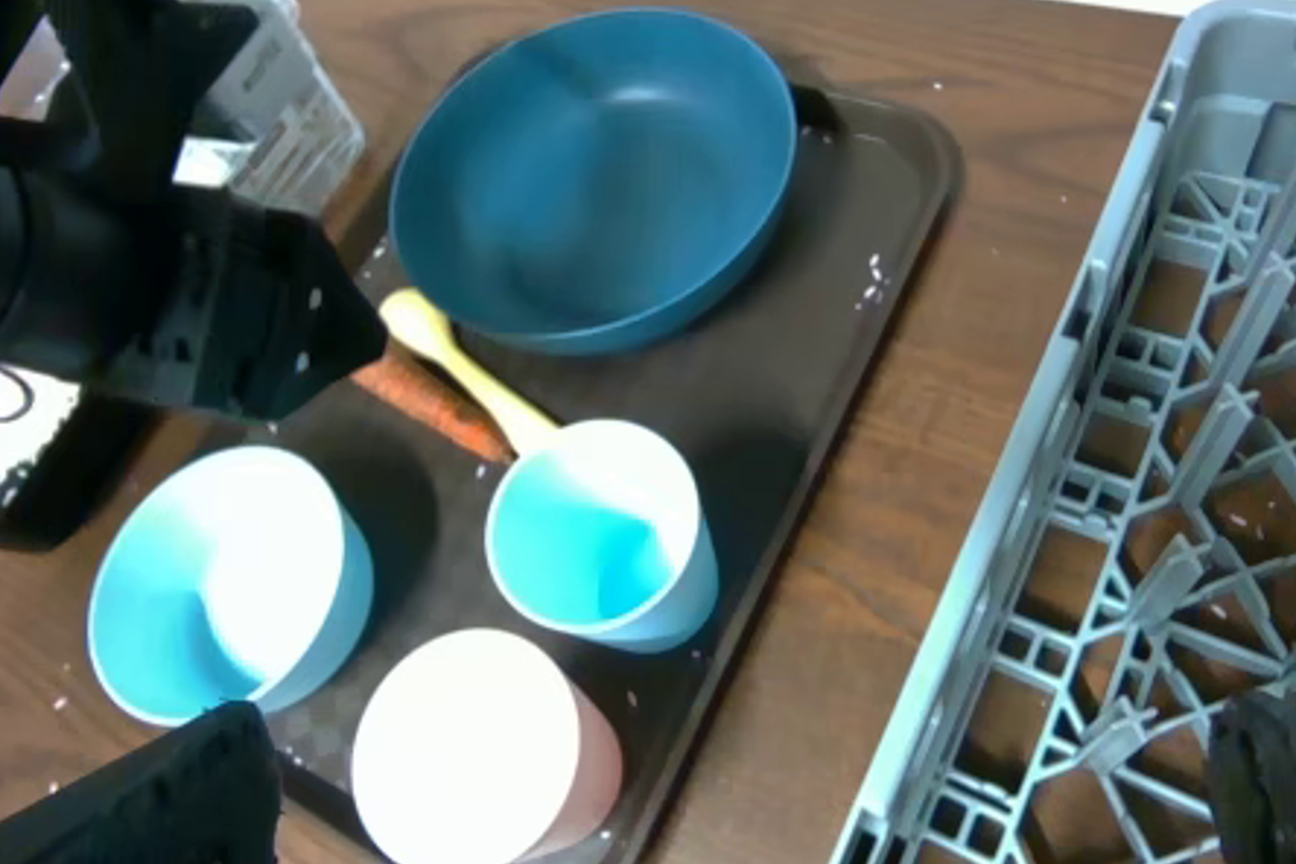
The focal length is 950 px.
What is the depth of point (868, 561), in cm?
39.1
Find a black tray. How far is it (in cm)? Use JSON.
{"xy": [742, 389], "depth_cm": 43.5}
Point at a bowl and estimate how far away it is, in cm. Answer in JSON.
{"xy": [237, 579], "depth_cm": 44.7}
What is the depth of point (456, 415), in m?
0.46
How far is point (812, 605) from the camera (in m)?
0.39
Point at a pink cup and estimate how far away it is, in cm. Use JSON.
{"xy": [488, 754], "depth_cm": 30.4}
